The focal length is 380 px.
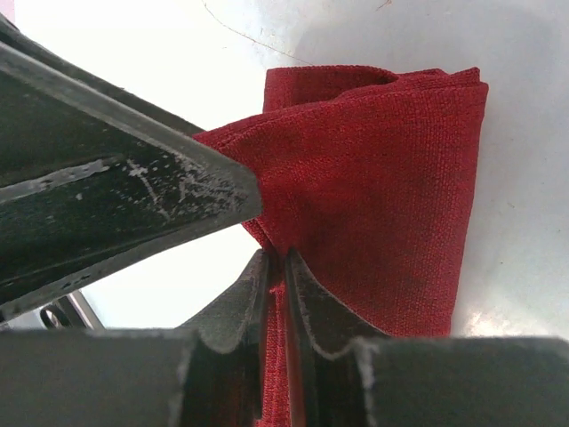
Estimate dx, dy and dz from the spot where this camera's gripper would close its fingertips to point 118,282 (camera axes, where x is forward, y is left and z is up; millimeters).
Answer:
(170, 136, -41)

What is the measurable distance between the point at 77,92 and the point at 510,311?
5.45 inches

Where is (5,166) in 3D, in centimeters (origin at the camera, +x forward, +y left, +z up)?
(8.0, 5.9, 1.0)

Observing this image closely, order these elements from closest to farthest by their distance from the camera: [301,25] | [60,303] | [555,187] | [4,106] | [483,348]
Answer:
[483,348] < [4,106] < [555,187] < [301,25] < [60,303]

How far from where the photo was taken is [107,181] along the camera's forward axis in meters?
0.09

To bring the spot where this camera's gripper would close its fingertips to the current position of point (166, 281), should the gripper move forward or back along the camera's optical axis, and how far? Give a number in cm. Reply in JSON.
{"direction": "forward", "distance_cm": 11.7}

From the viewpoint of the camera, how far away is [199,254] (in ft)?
0.77

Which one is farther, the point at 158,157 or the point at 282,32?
the point at 282,32

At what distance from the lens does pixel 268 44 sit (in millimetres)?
165

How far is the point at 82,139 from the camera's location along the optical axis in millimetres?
83

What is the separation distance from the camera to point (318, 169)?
0.13 m

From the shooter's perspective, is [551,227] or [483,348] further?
[551,227]

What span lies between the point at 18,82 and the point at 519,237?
0.451 feet

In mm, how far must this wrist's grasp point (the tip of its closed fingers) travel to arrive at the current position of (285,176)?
37

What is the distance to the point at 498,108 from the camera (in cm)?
11.5

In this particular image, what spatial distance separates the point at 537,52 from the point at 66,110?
0.12m

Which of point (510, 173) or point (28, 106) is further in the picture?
point (510, 173)

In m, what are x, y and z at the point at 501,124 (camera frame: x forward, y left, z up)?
(0.115, -0.065, 0.027)

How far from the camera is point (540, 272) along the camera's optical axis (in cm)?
11.7

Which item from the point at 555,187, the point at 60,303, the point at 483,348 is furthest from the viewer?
the point at 60,303

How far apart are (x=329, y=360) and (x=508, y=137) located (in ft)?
0.34

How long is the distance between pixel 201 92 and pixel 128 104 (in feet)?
0.30

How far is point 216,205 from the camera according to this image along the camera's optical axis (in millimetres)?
98

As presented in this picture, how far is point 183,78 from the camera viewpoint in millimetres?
207

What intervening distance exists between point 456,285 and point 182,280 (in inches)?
6.91

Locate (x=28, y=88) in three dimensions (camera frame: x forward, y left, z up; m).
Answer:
(0.076, 0.052, 0.025)

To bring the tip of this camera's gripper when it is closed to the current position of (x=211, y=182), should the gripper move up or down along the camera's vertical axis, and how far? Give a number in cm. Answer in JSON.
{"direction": "up", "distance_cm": 2.5}
